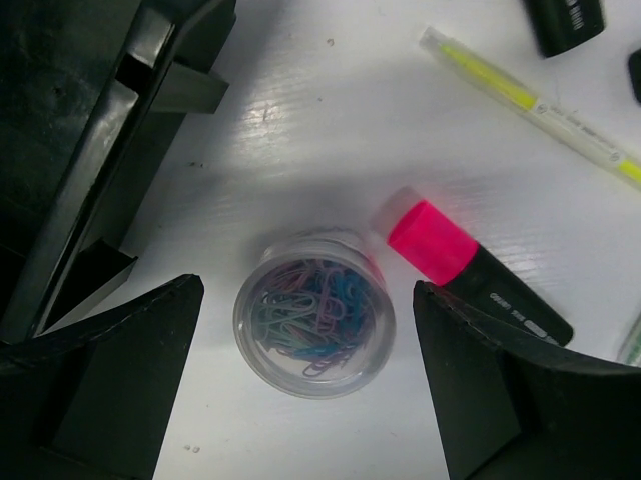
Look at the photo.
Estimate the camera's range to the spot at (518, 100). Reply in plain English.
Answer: 16.4cm.
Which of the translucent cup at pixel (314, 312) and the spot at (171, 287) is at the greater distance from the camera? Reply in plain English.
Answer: It would be the translucent cup at pixel (314, 312).
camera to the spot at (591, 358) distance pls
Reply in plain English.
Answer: Roughly 7.6cm from the viewpoint.
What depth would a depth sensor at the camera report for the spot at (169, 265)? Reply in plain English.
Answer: Around 18.8cm.
